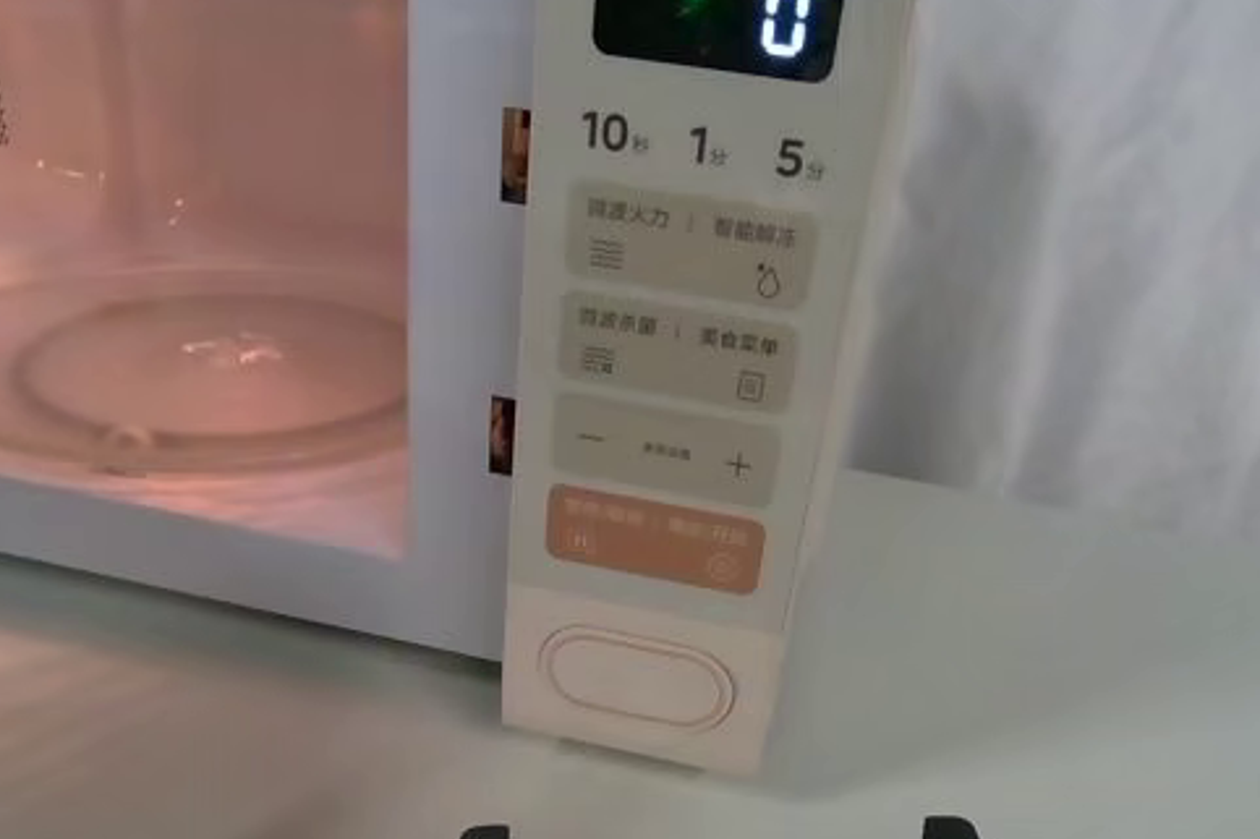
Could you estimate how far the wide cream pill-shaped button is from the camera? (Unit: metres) The depth is 0.299 meters.
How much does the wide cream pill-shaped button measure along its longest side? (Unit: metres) That's around 0.058 meters.
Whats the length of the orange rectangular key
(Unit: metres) close to 0.060 meters
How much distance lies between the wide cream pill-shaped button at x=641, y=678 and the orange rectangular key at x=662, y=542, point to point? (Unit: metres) Looks like 0.046 meters.
